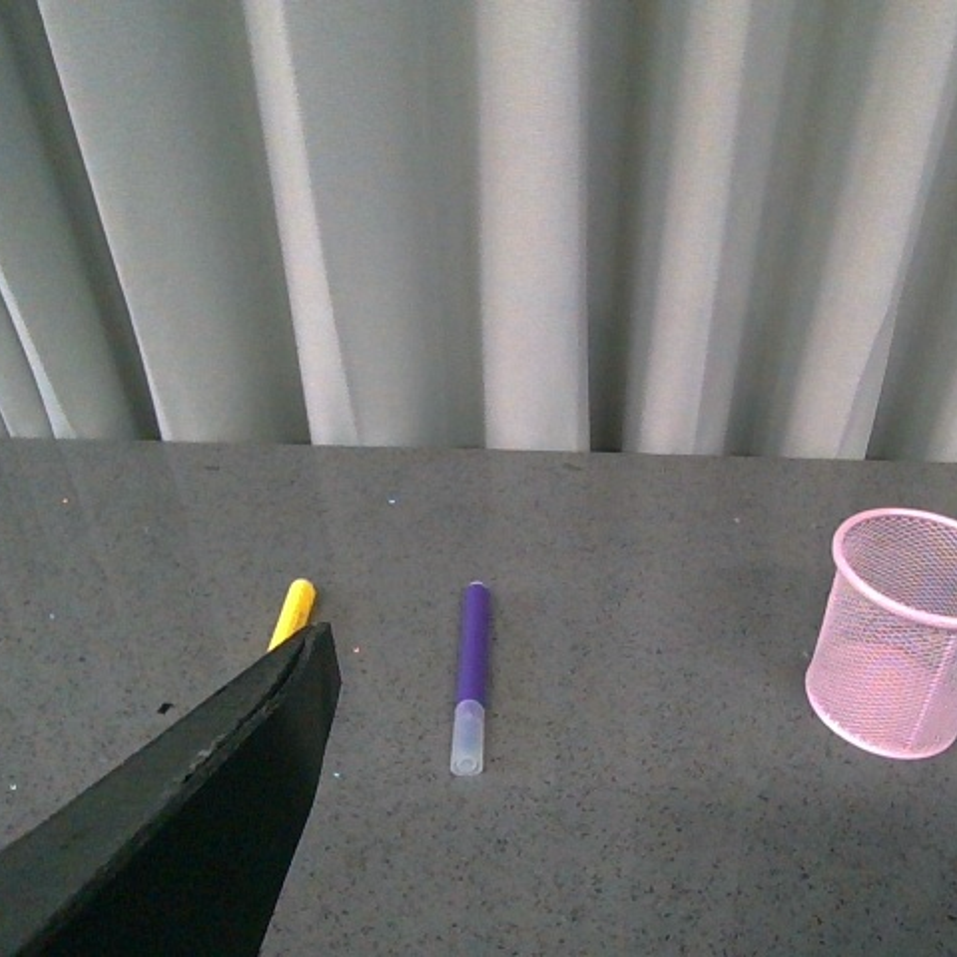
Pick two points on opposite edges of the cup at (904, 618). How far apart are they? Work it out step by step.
True size ≈ 12.5 cm
Opposite edges: (843, 737), (955, 520)
Apparent size = √((955 − 843)² + (737 − 520)²) = 244 px
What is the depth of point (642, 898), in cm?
33.3
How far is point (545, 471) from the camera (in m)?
0.639
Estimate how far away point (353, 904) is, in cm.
32.5
